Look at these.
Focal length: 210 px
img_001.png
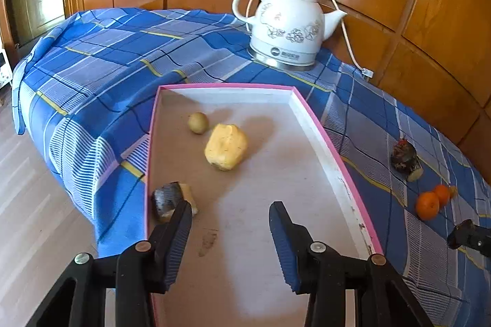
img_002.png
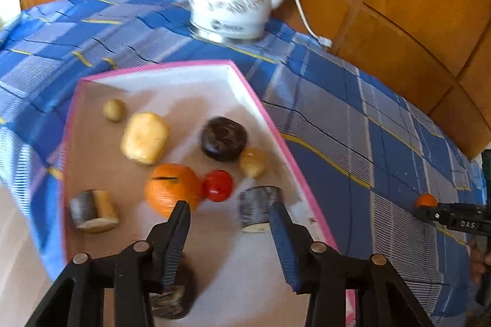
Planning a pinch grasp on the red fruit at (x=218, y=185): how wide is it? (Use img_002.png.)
2.4 centimeters
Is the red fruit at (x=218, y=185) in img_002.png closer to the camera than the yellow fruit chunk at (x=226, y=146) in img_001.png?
Yep
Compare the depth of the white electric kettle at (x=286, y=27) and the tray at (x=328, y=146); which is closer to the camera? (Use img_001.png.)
The tray
